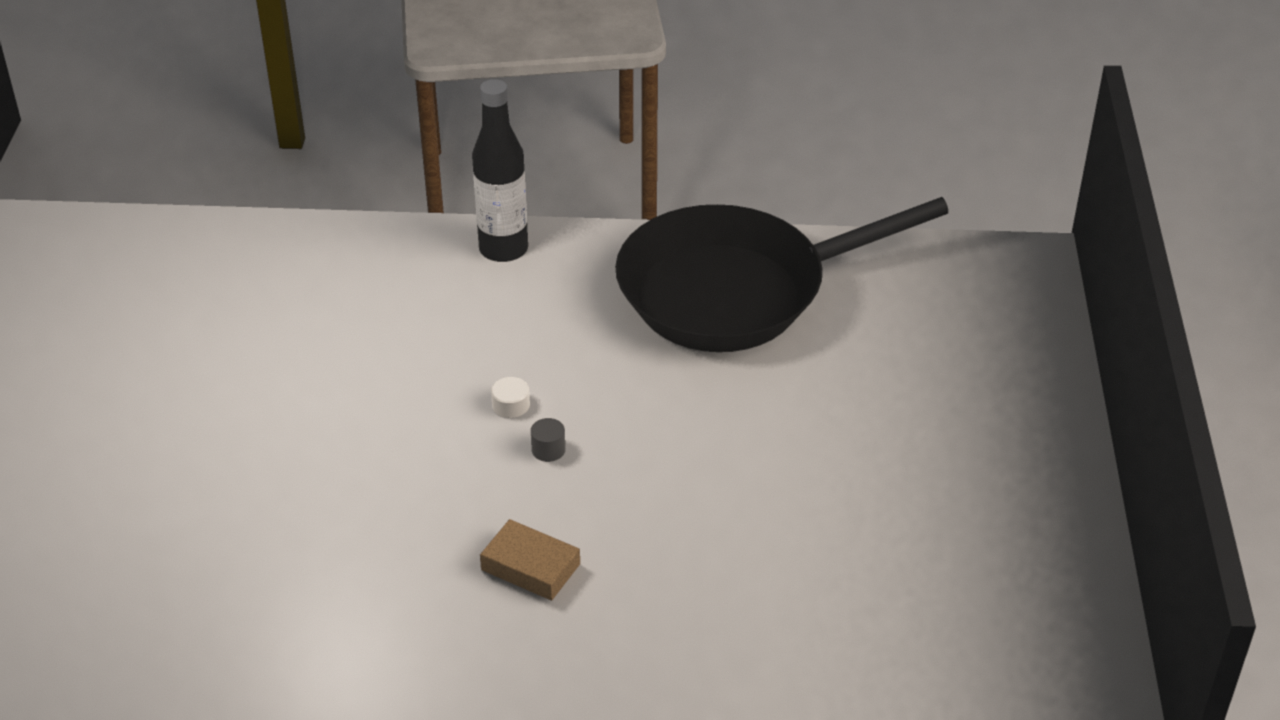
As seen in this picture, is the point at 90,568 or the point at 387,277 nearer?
the point at 90,568

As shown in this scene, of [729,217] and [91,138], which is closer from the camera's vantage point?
[729,217]

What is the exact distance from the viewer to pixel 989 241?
231.5 centimetres

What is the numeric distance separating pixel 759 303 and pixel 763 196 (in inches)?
56.98

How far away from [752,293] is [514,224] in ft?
0.959

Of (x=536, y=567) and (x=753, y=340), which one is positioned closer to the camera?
(x=536, y=567)

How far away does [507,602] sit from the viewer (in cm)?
189.4

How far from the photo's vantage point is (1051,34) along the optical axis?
13.331 ft

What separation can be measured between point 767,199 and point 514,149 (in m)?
1.497

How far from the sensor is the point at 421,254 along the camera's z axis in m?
2.297

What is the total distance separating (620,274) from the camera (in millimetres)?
2206

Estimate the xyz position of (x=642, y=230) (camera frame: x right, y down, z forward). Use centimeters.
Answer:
(0.3, -15.4, 226.4)

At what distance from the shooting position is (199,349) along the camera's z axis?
7.123 ft

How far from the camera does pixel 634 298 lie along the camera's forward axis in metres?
2.212

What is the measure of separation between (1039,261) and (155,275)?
1.055 metres

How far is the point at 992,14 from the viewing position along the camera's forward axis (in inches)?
162.27

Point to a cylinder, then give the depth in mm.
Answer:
(548, 439), 2021 mm

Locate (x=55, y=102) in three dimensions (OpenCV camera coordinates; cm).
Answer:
(-118.8, -52.3, 387.9)
